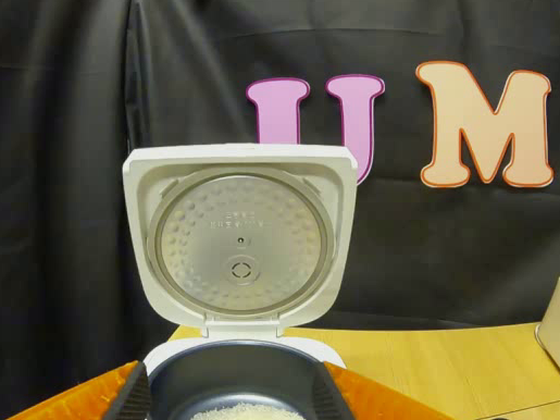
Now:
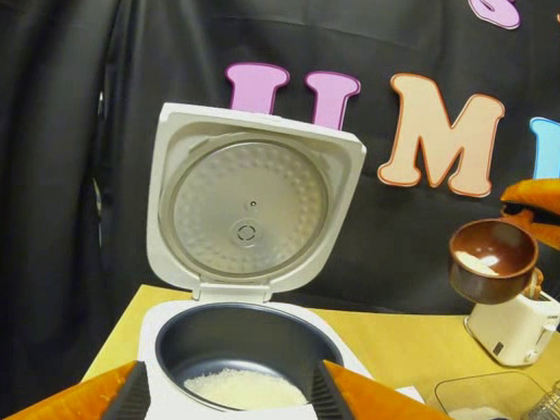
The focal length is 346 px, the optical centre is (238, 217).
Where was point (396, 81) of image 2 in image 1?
[422, 71]
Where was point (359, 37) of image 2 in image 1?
[373, 31]
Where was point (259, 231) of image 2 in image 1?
[254, 267]
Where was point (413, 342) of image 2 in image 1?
[473, 362]
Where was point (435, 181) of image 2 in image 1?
[487, 176]
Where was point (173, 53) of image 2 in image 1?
[188, 83]
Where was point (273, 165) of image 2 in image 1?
[253, 198]
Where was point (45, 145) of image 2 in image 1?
[77, 191]
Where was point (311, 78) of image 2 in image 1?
[332, 85]
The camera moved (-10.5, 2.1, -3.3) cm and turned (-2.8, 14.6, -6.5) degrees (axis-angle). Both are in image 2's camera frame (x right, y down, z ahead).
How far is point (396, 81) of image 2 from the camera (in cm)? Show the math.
Match in image 1: (422, 71)
Lens distortion: too large to triangulate
Depth ~ 68.4 cm
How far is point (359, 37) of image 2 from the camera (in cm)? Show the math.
Match in image 1: (373, 31)
Lens distortion: too large to triangulate
Depth ~ 67.6 cm
